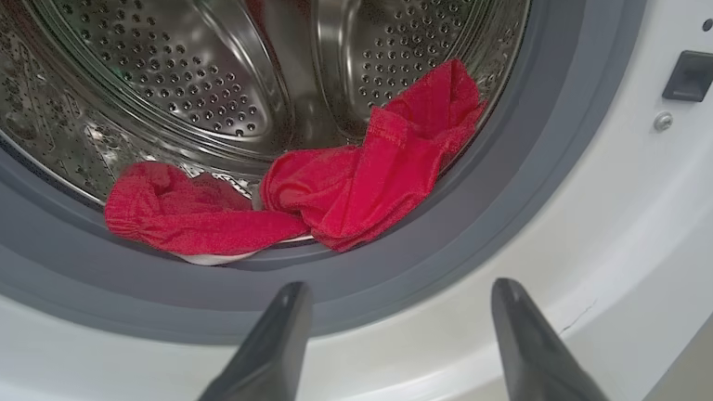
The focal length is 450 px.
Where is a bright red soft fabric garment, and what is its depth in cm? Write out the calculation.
Pixel: (175, 213)
Edge pixels: (111, 192), (284, 240)
Apparent size = sqrt((284 - 111)^2 + (240 - 192)^2) = 180 px
Physical size ≈ 10.0 cm
Distance from the camera = focal length * physical size / apparent size = 450 * 10.0 / 180 = 25.0 cm
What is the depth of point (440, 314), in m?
0.266
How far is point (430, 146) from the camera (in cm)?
26.0
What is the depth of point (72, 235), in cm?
22.7
